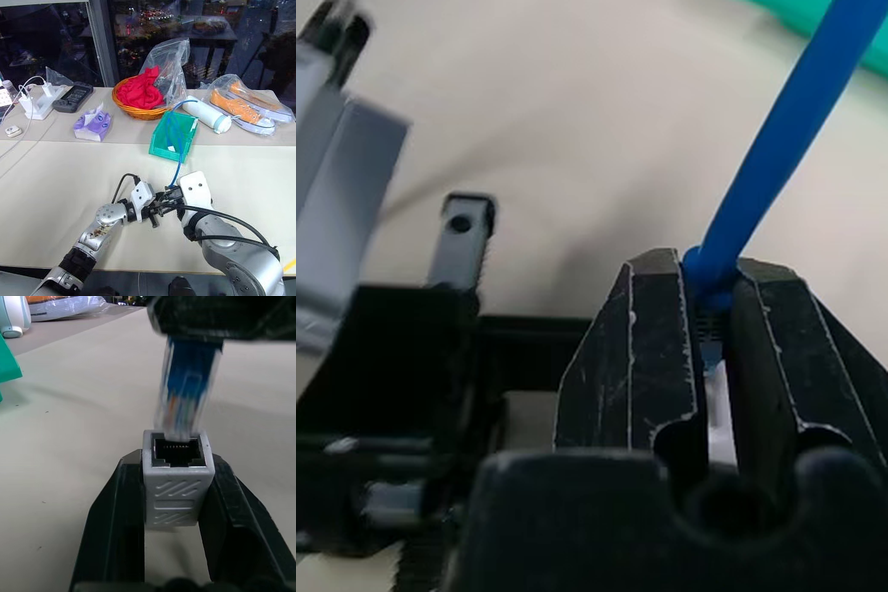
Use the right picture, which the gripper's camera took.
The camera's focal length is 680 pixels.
Along the viewing direction, how far away is pixel (x=344, y=430)?
Answer: 4.7 in
Guess how far pixel (x=640, y=50) is from the lens.
Answer: 9.9 in
How far off is pixel (x=322, y=572) from whoever took this picture?
Answer: 6.2 in
Is pixel (x=472, y=517) located more distant from the camera compared to pixel (x=619, y=144)?
Answer: Nope
Is the separation between pixel (x=317, y=481) and the camera under 3.5 in?
Answer: Nope
What depth does the camera see pixel (x=526, y=259) at?
Answer: 8.0 in
